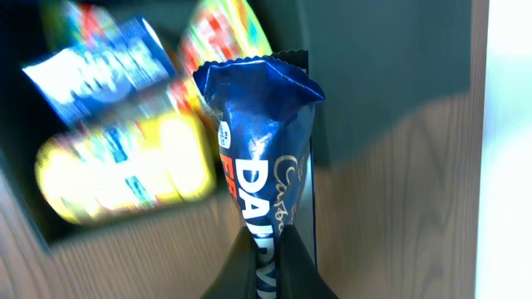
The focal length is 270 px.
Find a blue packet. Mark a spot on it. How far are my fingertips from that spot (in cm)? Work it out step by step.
Where the fingertips would meet: pixel (262, 247), depth ≈ 9.5 cm
Blue packet: pixel (98, 71), depth ≈ 16.4 cm
Ahead = object depth − fingertip depth = 16.4 − 9.5 = 6.9 cm
Right of the fingertips ≈ -10.1 cm
Down from the fingertips ≈ -8.2 cm
Distance = √(ahead² + right² + down²) = √(6.9² + (-10.1)² + (-8.2)²) = 14.7 cm
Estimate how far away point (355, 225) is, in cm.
32.0
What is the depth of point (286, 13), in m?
0.240
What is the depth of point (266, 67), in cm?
7.1
